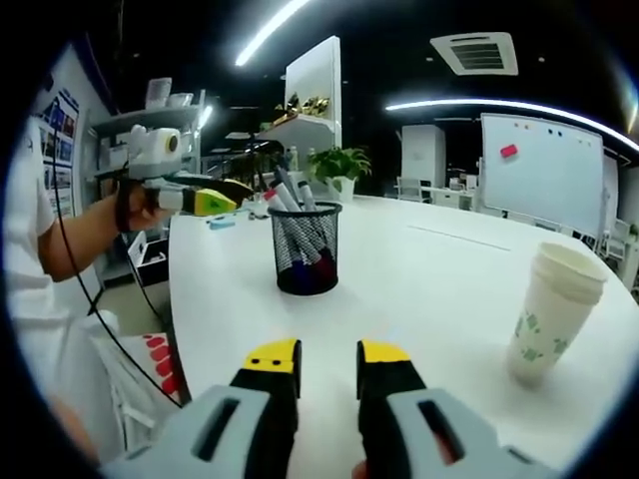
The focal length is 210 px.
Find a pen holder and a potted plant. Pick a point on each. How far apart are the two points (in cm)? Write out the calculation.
Pen holder: pixel (305, 235), depth ≈ 22.1 cm
Potted plant: pixel (337, 167), depth ≈ 102.6 cm
Gap in the image plane ≈ 37.2 cm
Depth gap = 102.6 − 22.1 = 80.5 cm
Distance = √(gap in the image plane² + depth gap²) = √(37.2² + 80.5²) = 88.7 cm
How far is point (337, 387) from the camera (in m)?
0.118
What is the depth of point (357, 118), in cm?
469.4
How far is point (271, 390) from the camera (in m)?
0.064
